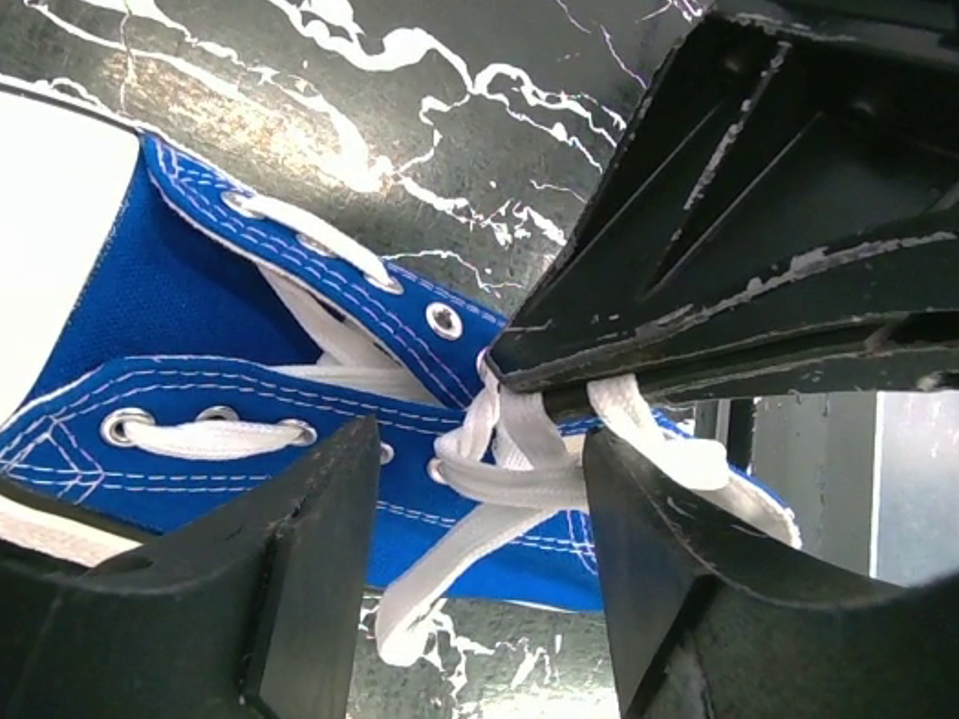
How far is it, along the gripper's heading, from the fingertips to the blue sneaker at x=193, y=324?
It's 1.5 centimetres.

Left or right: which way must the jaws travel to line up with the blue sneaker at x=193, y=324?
Looks like left.

